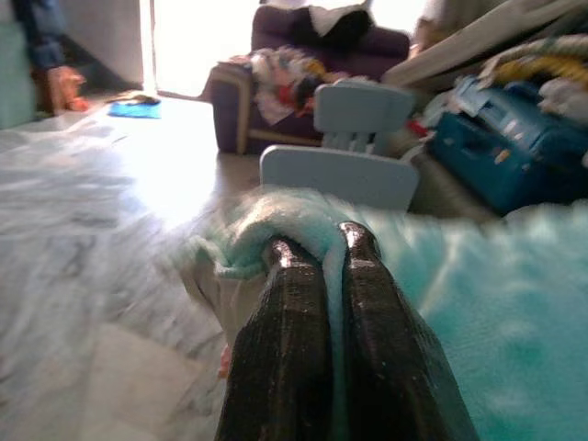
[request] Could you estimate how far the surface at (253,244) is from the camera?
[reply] The surface at (253,244) sits about 10.4cm away.
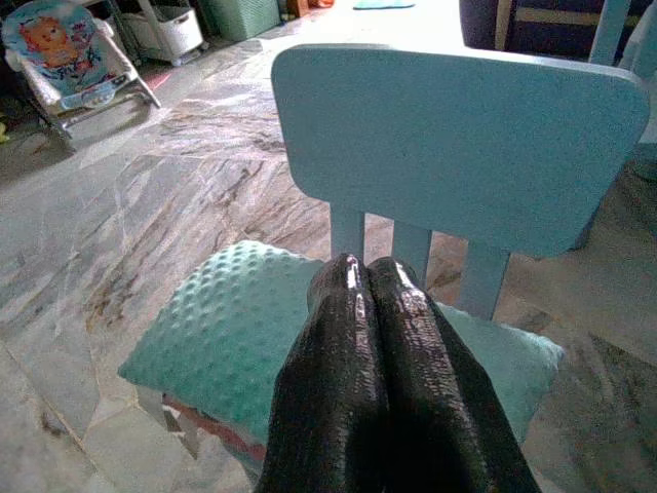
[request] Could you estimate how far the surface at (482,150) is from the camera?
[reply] The surface at (482,150) sits about 41.0cm away.
